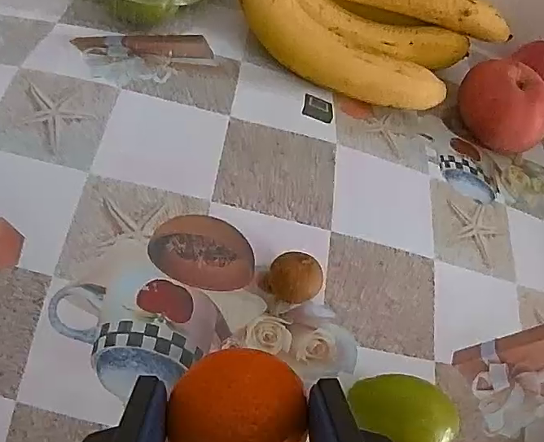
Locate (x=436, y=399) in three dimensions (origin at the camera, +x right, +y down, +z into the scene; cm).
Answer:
(7.5, 7.8, 20.4)

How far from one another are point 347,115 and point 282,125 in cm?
5.2

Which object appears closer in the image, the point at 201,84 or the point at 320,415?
the point at 320,415

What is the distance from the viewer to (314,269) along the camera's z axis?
0.237 metres

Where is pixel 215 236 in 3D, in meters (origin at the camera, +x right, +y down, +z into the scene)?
(-0.029, 0.008, 0.253)

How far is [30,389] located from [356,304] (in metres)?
0.165

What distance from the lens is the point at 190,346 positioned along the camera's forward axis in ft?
0.725

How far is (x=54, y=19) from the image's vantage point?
0.309m

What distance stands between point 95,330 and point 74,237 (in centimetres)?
4.9

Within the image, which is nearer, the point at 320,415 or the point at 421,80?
the point at 320,415

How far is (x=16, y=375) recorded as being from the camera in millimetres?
190

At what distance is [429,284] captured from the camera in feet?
0.903

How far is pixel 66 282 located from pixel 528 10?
1.477 ft

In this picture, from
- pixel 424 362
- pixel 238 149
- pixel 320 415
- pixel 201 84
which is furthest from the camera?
pixel 201 84

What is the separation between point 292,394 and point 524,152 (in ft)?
1.128

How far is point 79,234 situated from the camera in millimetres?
233

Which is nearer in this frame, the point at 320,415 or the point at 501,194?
the point at 320,415

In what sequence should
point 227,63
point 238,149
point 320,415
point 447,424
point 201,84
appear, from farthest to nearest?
point 227,63, point 201,84, point 238,149, point 447,424, point 320,415

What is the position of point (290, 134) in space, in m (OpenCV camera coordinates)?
(0.011, -0.052, 0.301)

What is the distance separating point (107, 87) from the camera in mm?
282

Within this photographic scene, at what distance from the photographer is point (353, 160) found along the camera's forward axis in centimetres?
30.4

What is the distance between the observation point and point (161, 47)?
0.317m

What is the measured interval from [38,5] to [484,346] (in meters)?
0.377
